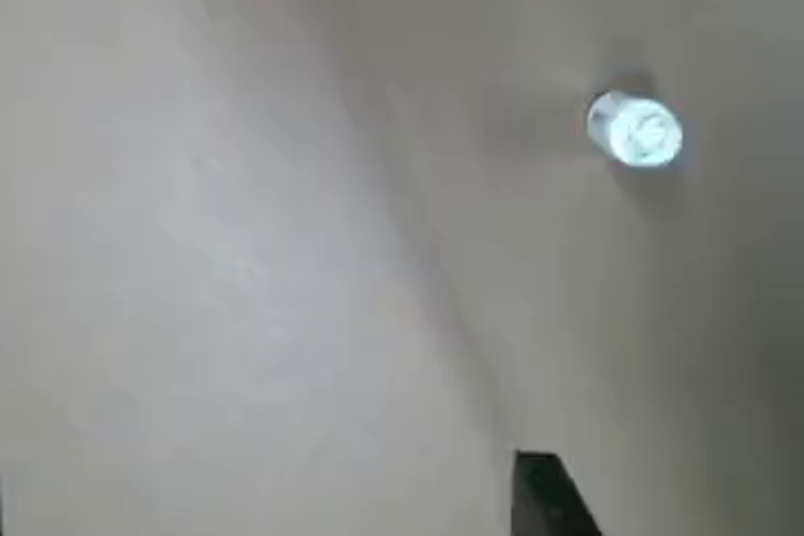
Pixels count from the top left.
Prompt: how much the gripper must go left-right, up-down and front-back for touching the small bottle? I need it in cm.
Response: right by 16.4 cm, then up by 4.3 cm, then forward by 28.8 cm

